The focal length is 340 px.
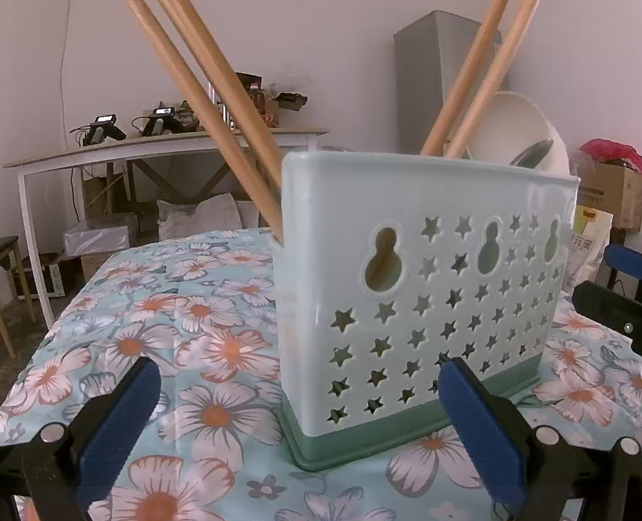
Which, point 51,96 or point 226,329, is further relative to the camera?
point 51,96

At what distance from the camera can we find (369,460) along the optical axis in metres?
0.14

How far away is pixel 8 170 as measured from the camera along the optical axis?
1339mm

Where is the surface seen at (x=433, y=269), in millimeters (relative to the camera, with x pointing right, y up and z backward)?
(47, -4, -137)

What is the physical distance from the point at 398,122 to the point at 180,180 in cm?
162.8

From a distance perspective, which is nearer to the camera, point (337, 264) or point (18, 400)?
point (337, 264)

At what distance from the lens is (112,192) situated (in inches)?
65.24

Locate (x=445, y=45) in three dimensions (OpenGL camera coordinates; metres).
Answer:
(0.802, 1.338, -1.740)

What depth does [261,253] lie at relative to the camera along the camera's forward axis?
1.493 ft

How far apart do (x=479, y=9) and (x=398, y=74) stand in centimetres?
104.9

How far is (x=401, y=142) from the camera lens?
7.943 feet

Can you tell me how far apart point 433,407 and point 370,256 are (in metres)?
0.10

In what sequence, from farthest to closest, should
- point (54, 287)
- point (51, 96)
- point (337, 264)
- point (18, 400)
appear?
point (51, 96)
point (54, 287)
point (18, 400)
point (337, 264)

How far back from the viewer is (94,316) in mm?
267

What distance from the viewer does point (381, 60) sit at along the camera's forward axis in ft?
7.44

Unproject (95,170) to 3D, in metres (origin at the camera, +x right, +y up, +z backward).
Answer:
(-1.302, 0.540, -1.641)

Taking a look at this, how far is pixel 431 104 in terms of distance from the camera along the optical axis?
1.97 m

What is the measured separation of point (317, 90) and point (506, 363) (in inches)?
95.07

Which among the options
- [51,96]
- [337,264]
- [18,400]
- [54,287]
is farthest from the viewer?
[51,96]

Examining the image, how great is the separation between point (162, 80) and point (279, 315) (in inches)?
97.01

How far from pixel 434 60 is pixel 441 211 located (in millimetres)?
2211

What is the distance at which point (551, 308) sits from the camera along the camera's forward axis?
18.9 centimetres

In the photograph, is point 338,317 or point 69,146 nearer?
point 338,317
